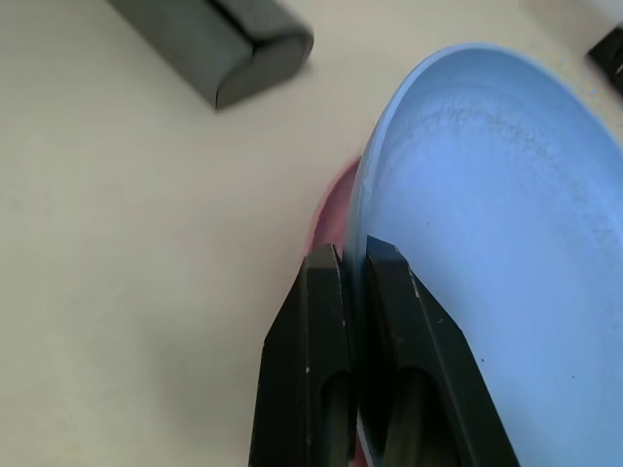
Query: Let me know the depth of the spot at x=439, y=262.
Result: 13.3 centimetres
Query: How far does the camera sit from the spot at x=573, y=184?
Result: 18.1 centimetres
Query: Find which of the spot at x=353, y=245 and the spot at x=194, y=338 lies farther from the camera.
Result: the spot at x=194, y=338
Query: Less than 37 centimetres between the lens and the spot at x=183, y=55? Answer yes or no.
Result: yes
